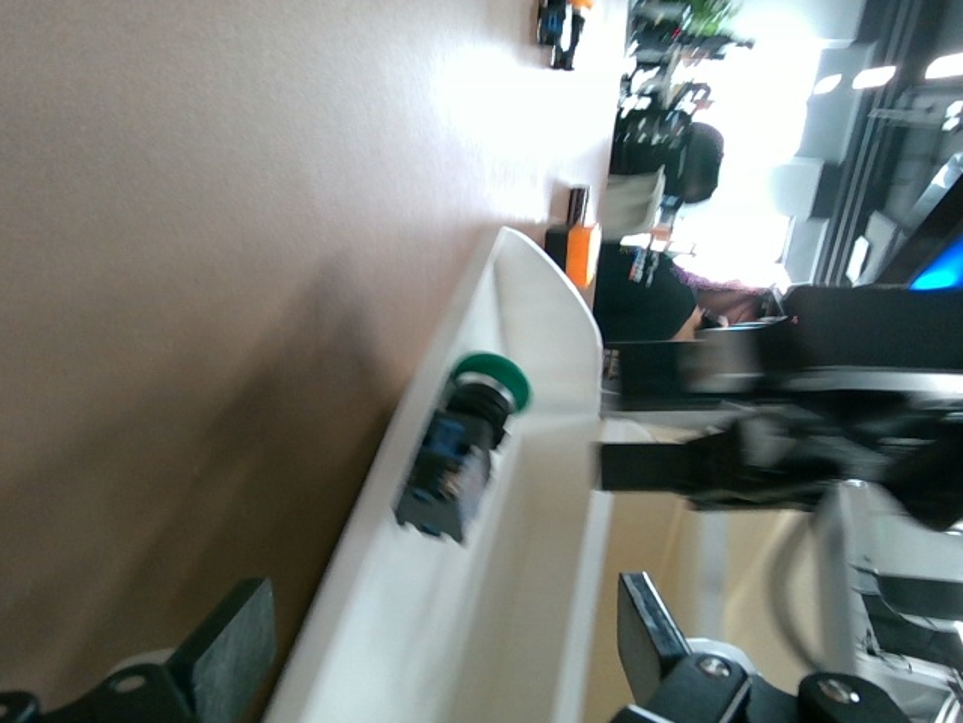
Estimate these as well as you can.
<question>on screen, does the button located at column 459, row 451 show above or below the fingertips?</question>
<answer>above</answer>
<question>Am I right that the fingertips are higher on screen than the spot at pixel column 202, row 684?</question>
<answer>yes</answer>
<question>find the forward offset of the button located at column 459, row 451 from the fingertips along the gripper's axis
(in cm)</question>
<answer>9.9</answer>
